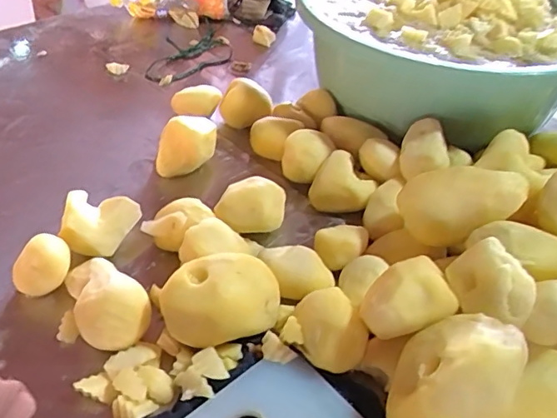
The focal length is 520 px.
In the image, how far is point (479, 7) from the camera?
0.659m

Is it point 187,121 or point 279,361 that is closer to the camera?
point 279,361

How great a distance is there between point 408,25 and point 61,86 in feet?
1.655

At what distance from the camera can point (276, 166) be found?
641 mm

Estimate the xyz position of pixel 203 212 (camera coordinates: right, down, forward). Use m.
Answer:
(-0.077, 0.004, 0.525)

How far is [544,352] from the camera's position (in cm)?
41.6

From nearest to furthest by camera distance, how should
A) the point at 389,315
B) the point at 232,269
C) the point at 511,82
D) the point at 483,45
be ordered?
the point at 389,315, the point at 232,269, the point at 511,82, the point at 483,45

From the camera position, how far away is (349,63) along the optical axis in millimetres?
637

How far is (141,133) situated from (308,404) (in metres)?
0.427

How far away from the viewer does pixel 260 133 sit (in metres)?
0.659

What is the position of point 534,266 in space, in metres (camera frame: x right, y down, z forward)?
(0.205, 0.047, 0.426)

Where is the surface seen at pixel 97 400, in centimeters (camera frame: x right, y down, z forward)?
(-14.6, 15.5, 41.1)

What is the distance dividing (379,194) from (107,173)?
32.0cm

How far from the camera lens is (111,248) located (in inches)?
20.07

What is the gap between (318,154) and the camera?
60.7 centimetres

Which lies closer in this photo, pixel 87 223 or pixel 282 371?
pixel 282 371

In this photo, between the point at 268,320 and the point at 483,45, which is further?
the point at 483,45

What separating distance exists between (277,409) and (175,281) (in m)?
0.131

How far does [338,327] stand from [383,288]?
0.048 meters

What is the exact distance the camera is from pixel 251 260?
46.2 centimetres

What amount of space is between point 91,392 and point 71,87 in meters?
0.511

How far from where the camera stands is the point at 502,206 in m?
0.471

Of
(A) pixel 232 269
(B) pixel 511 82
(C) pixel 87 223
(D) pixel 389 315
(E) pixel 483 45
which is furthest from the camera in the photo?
(E) pixel 483 45
